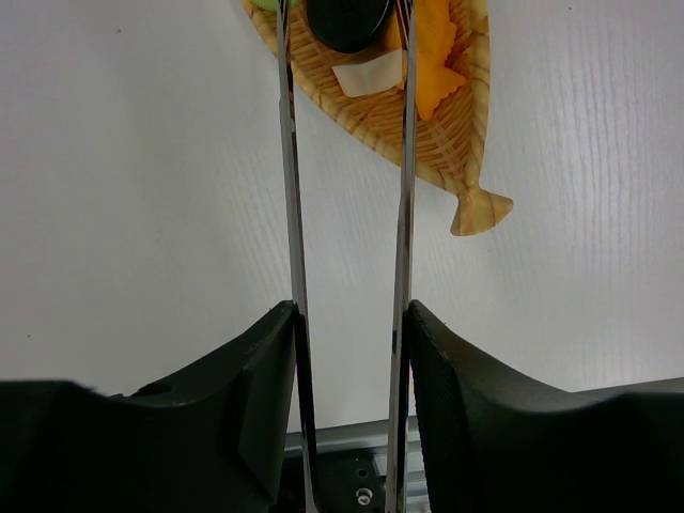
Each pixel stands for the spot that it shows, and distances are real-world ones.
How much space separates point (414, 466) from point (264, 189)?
241 mm

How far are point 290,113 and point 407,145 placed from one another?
0.254 feet

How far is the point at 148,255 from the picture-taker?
11.53 inches

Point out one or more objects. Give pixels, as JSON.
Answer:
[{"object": "food", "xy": [342, 24]}]

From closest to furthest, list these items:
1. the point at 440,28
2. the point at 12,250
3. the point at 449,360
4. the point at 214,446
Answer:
the point at 214,446 → the point at 449,360 → the point at 440,28 → the point at 12,250

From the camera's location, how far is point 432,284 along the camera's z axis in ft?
0.905

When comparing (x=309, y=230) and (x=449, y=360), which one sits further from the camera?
(x=309, y=230)

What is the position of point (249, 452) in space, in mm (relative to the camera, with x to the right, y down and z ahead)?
(-20, 40, 85)

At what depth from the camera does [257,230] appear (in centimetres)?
27.7

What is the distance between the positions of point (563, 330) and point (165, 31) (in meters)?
0.311

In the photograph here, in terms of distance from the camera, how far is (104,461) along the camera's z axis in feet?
0.141

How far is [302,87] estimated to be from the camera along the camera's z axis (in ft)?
0.700

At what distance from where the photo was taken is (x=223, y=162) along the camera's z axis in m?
0.264

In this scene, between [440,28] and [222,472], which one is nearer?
[222,472]

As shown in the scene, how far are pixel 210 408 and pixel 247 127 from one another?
22.0 cm

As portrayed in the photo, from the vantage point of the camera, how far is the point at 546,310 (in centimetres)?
27.3

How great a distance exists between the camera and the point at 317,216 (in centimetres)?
26.9

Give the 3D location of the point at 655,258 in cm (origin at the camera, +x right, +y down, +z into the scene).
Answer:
(18.9, 0.1, 25.3)
